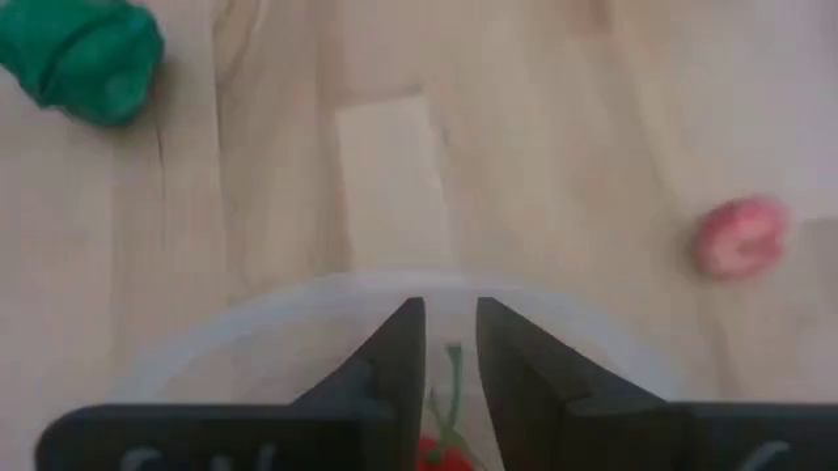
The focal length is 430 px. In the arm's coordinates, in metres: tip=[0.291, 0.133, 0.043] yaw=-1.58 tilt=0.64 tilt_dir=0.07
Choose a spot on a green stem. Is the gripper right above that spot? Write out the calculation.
Green stem: pixel (455, 387)
Going straight down, the gripper lands at: (449, 327)
Gap right in the picture ≈ 0.001 m
Gap up in the picture ≈ -0.022 m
Picture right, in the arm's axes = (cos(yaw), sin(yaw)) = (cos(-1.58), sin(-1.58)) = (-0.009, -1.000)
Picture up, in the arm's axes = (-sin(yaw), cos(yaw)) = (1.000, -0.009)
Move = gap right × picture right + gap up × picture up = 0.001 × (-0.009, -1.000) + (-0.022) × (1.000, -0.009) = (-0.022, -0.001) m
New position = tip + move = (0.291, 0.133) + (-0.022, -0.001) = (0.269, 0.132) m
Length of the move = √((-0.022)² + (-0.001)²) = 0.022 m
Lined up (within 0.02 m)? 0.022 ≥ 0.02, so no
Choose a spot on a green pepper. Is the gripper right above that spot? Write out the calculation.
Green pepper: pixel (79, 59)
Going straight down, the gripper lands at: (449, 327)
Gap right in the picture ≈ -0.136 m
Gap up in the picture ≈ 0.093 m
Picture right, in the arm's axes = (cos(yaw), sin(yaw)) = (cos(-1.58), sin(-1.58)) = (-0.009, -1.000)
Picture up, in the arm's axes = (-sin(yaw), cos(yaw)) = (1.000, -0.009)
Move = gap right × picture right + gap up × picture up = -0.136 × (-0.009, -1.000) + 0.093 × (1.000, -0.009) = (0.094, 0.135) m
New position = tip + move = (0.291, 0.133) + (0.094, 0.135) = (0.385, 0.268) m
Length of the move = √(0.094² + 0.135²) = 0.165 m
Lined up (within 0.02 m)? 0.165 ≥ 0.02, so no
